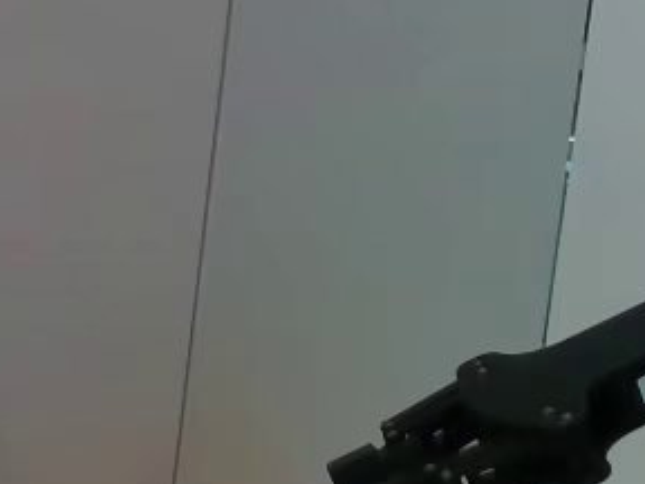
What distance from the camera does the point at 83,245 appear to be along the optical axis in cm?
60.7

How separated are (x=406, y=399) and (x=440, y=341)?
4.9cm

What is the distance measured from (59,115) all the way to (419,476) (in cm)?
22.0

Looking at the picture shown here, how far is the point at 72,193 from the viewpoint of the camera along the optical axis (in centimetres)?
59.9

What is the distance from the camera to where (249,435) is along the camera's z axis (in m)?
0.719

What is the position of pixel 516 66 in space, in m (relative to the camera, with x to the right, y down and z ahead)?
(0.129, -0.117, 0.910)

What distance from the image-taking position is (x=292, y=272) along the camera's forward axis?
2.402ft

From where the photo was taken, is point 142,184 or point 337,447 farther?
point 337,447

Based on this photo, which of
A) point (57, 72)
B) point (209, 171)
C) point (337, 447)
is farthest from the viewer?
point (337, 447)

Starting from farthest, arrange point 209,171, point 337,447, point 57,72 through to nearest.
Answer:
1. point 337,447
2. point 209,171
3. point 57,72

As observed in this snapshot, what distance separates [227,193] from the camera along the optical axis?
0.681 m

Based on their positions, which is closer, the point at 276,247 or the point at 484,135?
the point at 276,247

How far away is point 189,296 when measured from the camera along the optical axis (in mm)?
668

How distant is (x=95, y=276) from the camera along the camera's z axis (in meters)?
0.616

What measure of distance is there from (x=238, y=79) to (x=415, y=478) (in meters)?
0.259

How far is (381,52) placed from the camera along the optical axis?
2.553ft

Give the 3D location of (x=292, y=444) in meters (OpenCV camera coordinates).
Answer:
(-0.017, 0.112, 0.752)

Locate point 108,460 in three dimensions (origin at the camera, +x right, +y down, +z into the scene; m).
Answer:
(-0.098, 0.101, 0.636)

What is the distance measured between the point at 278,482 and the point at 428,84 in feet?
0.841

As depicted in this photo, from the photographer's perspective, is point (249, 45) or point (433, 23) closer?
point (249, 45)

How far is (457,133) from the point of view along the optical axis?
0.859m

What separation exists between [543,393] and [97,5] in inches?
10.27

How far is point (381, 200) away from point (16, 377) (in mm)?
278
